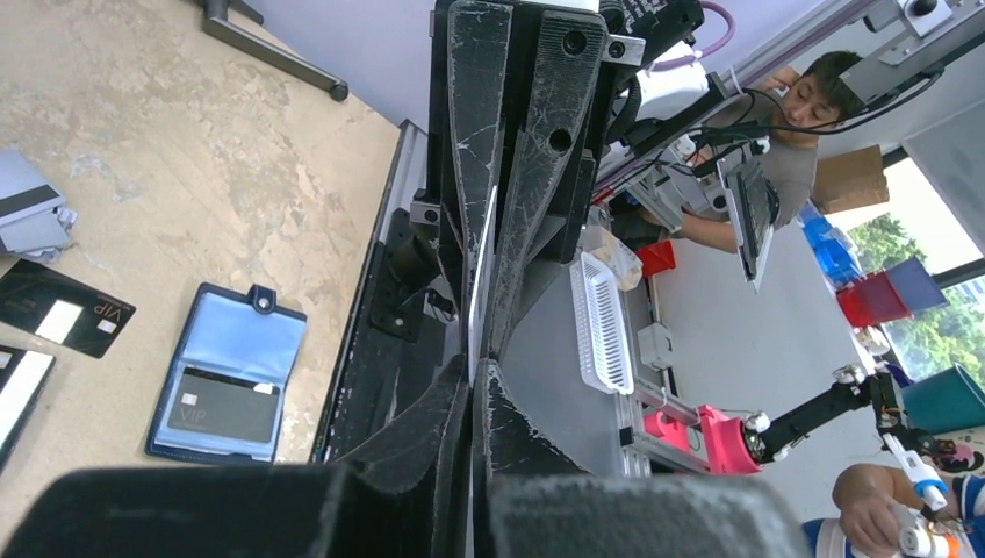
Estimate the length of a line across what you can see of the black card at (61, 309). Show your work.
Actual span ~ 5.2 cm
Edges: (50, 339), (73, 280)
Span in the image = sqrt((73 - 50)**2 + (339 - 280)**2) = 63 px
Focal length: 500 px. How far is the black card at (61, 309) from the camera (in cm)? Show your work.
Distance from the camera = focal length * actual span / span in the image = 500 * 5.2 / 63 = 41.3 cm
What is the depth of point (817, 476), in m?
2.098
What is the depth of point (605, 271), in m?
1.000
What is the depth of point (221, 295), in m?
0.462
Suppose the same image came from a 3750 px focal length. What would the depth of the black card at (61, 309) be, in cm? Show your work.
Distance from the camera = focal length * actual span / span in the image = 3750 * 5.2 / 63 = 309.5 cm
